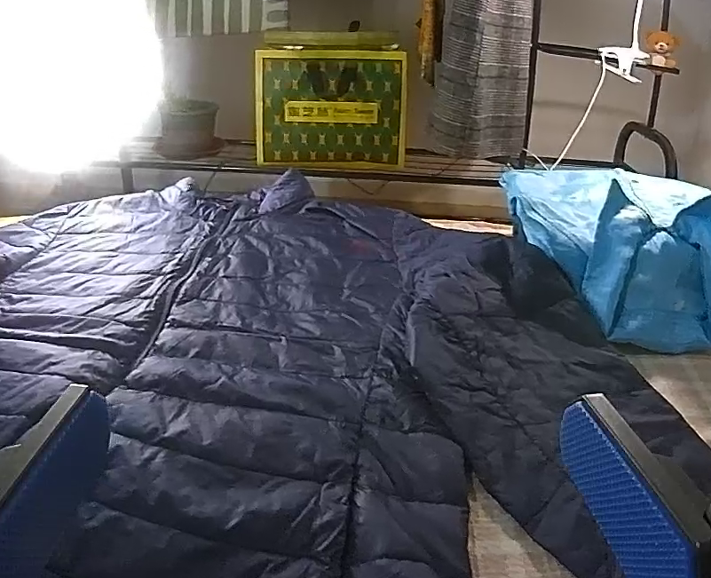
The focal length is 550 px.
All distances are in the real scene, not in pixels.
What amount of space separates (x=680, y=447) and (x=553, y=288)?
0.693 ft

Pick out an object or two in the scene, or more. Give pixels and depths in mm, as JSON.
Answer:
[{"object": "yellow-green box", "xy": [327, 112], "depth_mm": 1151}, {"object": "blue plastic bag", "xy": [647, 254], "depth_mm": 516}]

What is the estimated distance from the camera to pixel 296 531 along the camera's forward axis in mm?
304

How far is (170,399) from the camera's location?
0.394 metres

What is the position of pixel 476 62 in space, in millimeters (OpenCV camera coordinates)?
(236, -427, 966)

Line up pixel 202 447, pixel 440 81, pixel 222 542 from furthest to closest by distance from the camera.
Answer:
pixel 440 81
pixel 202 447
pixel 222 542

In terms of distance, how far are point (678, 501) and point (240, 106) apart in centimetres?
133.1

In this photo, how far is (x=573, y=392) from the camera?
429mm

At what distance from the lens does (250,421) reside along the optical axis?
382 mm

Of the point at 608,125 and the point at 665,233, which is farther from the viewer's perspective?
the point at 608,125

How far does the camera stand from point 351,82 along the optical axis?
112.3 cm

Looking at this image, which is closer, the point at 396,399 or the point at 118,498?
the point at 118,498

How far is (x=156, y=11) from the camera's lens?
1.101 m

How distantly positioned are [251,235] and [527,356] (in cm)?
36.9

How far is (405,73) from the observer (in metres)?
1.117

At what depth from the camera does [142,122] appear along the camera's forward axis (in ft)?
4.220

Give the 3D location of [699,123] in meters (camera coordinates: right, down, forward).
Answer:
(1.193, -0.526, 1.548)

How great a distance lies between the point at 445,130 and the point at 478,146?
0.250 ft
